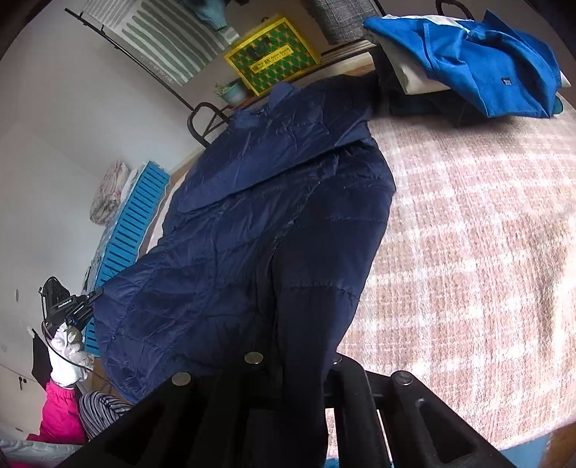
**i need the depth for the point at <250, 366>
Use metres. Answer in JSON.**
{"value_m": 0.080}

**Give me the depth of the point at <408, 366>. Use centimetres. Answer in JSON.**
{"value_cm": 14.1}

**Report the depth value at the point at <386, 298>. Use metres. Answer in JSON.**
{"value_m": 0.183}

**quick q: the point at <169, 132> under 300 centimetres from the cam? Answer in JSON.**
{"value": true}

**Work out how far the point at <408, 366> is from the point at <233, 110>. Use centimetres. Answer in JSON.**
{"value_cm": 123.3}

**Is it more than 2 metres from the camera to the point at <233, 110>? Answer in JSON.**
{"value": false}

